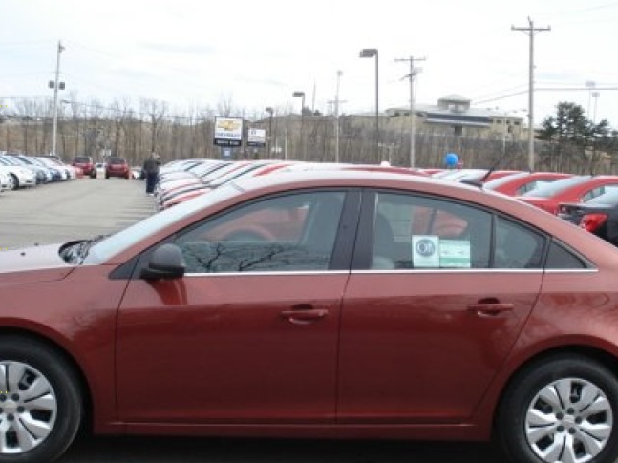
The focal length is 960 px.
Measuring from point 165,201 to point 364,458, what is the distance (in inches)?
502

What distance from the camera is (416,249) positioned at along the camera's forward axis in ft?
16.9

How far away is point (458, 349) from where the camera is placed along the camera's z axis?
5019mm

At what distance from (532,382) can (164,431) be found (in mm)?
1950

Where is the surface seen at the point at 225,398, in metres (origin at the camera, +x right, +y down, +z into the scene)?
(-0.43, 0.86, 4.93)

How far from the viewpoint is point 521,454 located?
508 centimetres

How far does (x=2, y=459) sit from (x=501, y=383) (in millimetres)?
2628

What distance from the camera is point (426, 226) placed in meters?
5.22

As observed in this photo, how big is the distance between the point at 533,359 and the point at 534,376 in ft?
0.34

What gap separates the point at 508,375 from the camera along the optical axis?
16.6ft

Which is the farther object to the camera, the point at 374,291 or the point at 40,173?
the point at 40,173

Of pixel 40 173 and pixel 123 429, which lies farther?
pixel 40 173

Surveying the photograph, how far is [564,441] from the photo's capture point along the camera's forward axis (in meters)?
5.09

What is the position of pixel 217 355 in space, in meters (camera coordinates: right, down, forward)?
(-0.47, 0.64, 4.89)

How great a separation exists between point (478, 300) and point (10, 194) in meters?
36.1

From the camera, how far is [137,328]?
4.86 metres

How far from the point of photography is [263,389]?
4.94 m

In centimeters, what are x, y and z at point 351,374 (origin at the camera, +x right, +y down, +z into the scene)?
(22, 74, 495)

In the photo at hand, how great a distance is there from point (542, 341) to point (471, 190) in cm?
96

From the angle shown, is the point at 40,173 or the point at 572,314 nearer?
the point at 572,314

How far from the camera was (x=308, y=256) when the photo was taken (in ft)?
16.8
